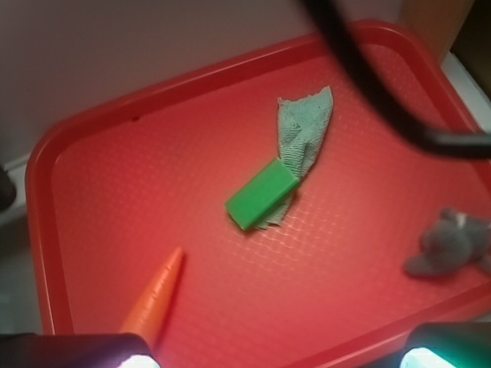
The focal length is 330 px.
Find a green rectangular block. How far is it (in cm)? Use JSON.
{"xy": [275, 182], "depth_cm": 28.0}
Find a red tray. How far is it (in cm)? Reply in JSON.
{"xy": [279, 309], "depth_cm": 27.0}
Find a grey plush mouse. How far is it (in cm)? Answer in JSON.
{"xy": [460, 238], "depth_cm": 25.0}
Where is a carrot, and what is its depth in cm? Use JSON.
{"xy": [147, 316], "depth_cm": 25.9}
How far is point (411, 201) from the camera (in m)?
0.284
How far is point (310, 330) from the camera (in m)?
0.264
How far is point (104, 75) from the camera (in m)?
0.309
